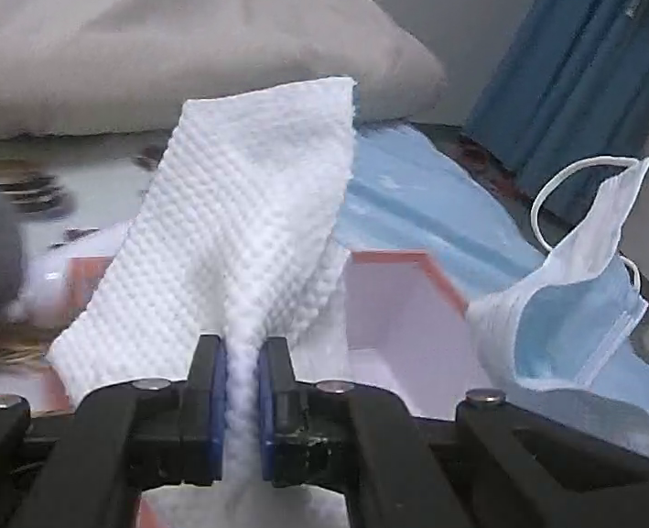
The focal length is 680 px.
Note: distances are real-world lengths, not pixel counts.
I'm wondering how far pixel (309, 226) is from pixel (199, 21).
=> 80.3 cm
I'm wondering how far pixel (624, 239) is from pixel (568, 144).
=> 42.1 cm
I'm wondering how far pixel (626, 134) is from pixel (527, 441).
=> 236.9 cm
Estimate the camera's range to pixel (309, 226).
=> 18.3 cm
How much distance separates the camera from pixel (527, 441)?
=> 9.4 cm
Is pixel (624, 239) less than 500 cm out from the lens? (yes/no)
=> Yes
